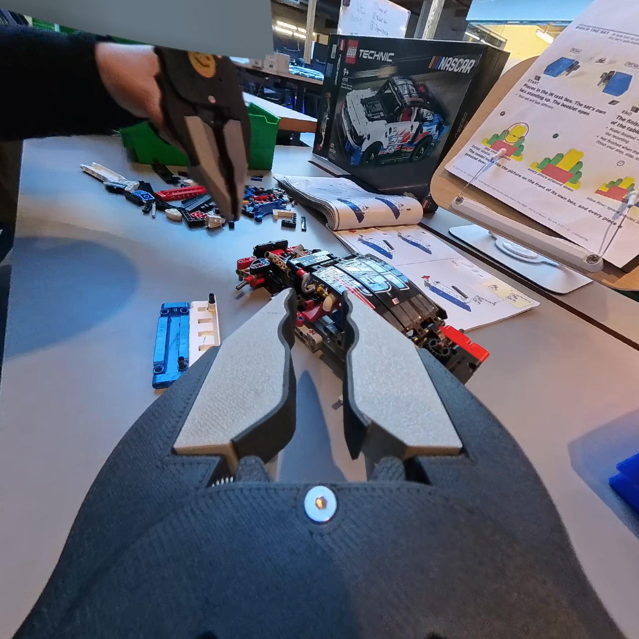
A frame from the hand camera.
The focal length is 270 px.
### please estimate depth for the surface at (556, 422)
About 9.2 in from the camera.

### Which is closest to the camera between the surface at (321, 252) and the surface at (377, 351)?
The surface at (377, 351) is in front.

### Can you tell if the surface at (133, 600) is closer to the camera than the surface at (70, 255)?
Yes

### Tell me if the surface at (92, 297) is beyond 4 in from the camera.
Yes

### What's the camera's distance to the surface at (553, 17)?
Roughly 179.4 in from the viewpoint.

